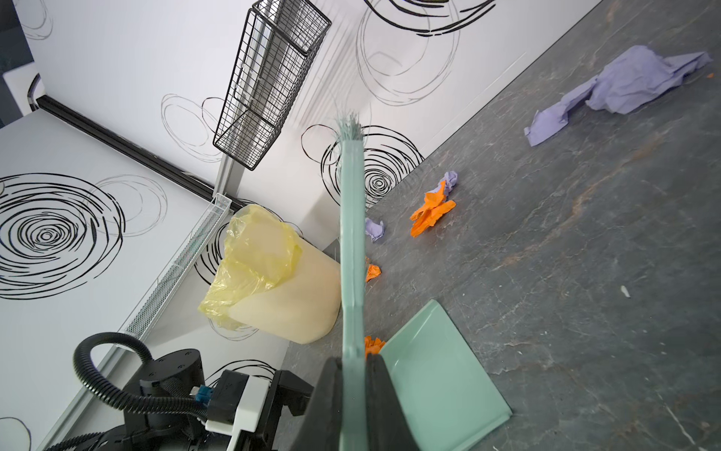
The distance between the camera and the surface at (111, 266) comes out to 68.5 cm.
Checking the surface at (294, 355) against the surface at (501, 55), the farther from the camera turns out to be the surface at (294, 355).
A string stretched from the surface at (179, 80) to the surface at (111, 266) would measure 50.1 cm.
